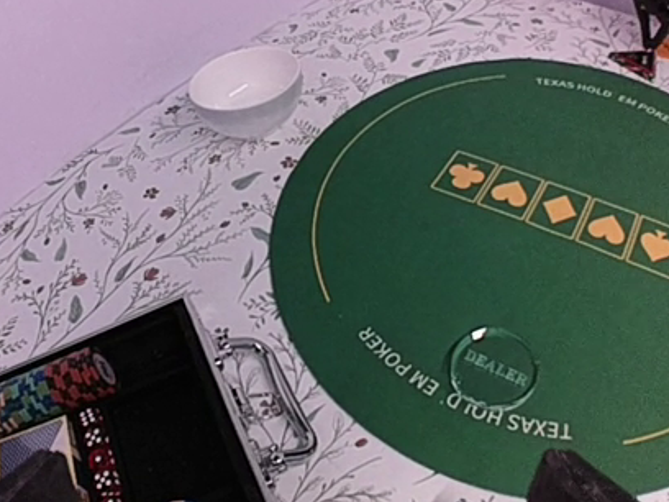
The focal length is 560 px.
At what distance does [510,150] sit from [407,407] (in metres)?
0.27

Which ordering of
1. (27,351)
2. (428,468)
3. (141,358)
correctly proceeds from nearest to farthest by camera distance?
1. (428,468)
2. (141,358)
3. (27,351)

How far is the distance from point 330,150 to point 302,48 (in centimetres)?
21.6

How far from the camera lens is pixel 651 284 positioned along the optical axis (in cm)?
38.4

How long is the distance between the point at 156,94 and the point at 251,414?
17.39 inches

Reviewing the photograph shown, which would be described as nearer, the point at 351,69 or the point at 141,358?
the point at 141,358

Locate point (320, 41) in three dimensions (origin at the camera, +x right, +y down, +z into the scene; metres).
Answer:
(-0.016, -0.268, 0.684)

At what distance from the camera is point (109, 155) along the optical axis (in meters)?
0.59

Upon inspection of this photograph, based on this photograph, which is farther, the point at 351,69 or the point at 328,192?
the point at 351,69

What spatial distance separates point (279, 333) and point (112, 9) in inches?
16.13

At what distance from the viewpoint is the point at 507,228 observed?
1.448 feet

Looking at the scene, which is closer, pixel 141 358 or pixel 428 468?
pixel 428 468

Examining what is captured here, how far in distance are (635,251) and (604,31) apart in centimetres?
37.0

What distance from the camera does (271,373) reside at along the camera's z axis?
388 millimetres

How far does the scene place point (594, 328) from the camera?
14.62 inches

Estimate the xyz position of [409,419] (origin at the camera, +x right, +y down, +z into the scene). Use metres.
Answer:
(0.049, 0.110, 0.352)

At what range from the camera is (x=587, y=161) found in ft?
1.57

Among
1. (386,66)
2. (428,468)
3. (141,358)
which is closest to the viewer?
(428,468)

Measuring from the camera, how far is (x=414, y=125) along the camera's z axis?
54.4 centimetres

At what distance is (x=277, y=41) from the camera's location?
70.1 centimetres

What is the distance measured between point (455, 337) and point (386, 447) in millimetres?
93

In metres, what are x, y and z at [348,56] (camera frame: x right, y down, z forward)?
(0.018, -0.236, 0.652)

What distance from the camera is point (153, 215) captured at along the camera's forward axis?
1.682 ft
